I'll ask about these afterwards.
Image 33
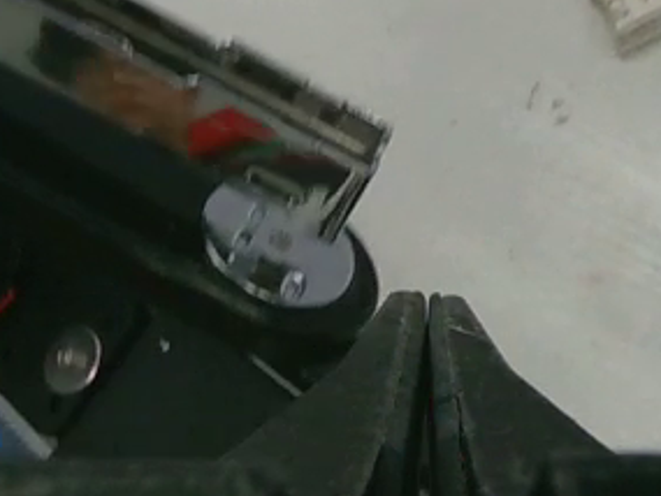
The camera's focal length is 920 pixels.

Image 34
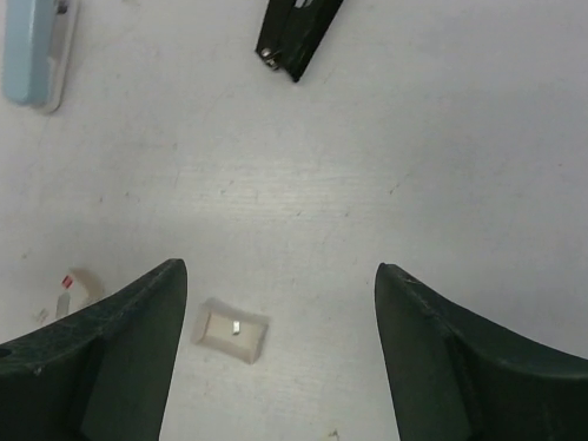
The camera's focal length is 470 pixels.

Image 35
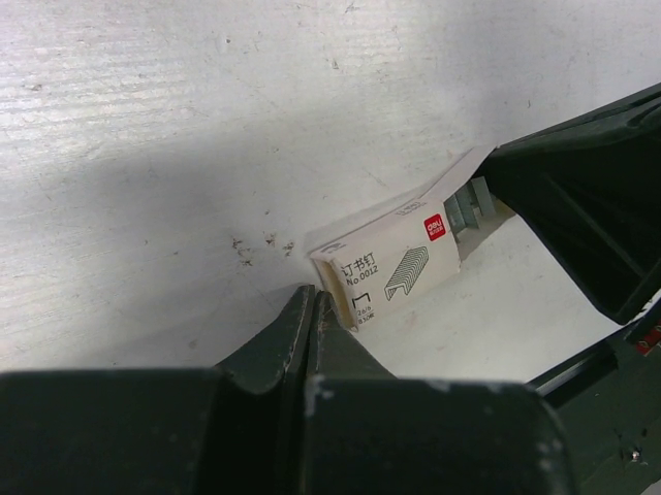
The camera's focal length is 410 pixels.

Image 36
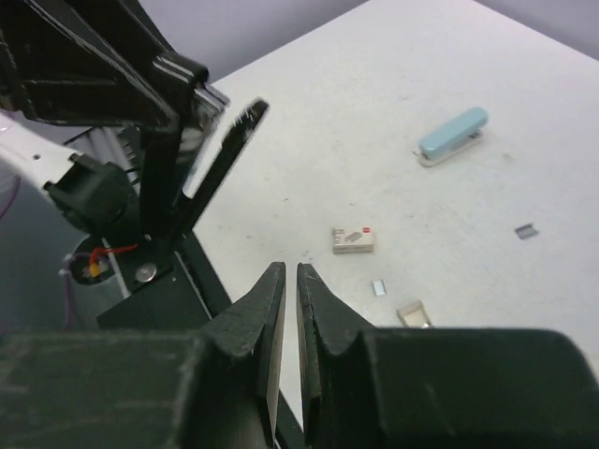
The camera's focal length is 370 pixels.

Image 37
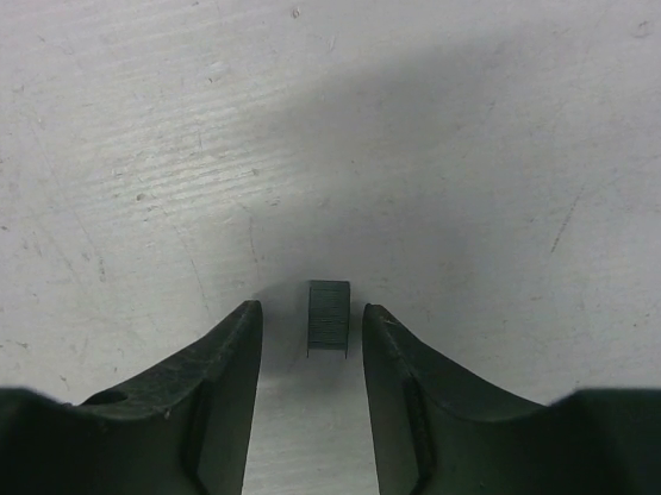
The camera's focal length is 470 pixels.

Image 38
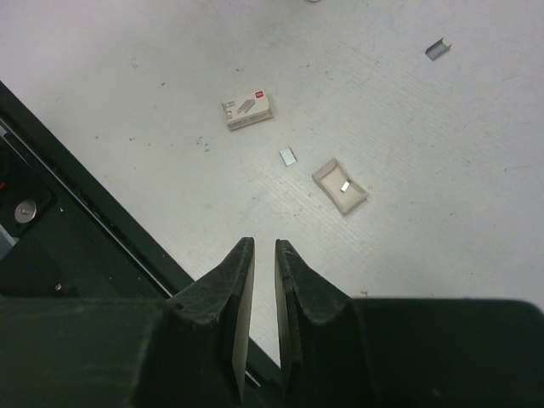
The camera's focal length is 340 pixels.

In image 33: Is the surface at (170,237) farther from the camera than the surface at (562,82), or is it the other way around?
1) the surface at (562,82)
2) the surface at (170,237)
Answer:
1)
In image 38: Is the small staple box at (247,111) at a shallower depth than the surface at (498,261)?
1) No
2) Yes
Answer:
1)
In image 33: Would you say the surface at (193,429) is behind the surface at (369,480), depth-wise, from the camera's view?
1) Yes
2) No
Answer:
1)
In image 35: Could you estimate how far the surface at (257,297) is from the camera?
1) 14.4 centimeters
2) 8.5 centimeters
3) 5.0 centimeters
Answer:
1)
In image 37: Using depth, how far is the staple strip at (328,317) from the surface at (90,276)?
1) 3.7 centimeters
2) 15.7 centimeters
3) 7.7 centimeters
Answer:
3)
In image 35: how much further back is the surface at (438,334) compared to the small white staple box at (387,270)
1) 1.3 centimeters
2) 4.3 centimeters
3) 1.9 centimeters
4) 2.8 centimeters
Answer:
2)
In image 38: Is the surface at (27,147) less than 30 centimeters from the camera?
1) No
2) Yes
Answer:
1)
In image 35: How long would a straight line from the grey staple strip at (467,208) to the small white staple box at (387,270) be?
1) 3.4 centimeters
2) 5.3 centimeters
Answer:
2)
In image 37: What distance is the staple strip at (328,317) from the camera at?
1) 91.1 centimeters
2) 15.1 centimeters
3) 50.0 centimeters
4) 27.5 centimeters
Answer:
2)
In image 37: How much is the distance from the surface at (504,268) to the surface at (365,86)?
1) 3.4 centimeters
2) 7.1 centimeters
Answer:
2)
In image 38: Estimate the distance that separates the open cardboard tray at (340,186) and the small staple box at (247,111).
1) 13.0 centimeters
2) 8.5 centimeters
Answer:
1)
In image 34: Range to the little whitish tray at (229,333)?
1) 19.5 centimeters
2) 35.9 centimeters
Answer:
2)
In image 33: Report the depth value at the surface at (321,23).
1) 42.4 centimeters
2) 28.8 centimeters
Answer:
1)
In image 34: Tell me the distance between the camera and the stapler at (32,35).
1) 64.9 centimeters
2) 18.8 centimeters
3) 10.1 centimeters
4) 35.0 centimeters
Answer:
4)
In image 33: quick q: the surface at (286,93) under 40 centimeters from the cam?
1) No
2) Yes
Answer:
2)
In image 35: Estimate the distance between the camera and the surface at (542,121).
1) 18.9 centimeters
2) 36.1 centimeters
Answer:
1)
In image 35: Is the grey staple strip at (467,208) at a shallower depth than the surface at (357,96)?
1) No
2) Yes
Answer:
1)
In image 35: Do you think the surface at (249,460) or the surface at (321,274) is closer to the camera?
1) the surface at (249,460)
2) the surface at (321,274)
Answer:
1)
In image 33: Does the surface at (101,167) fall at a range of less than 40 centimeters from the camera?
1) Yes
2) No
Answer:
1)
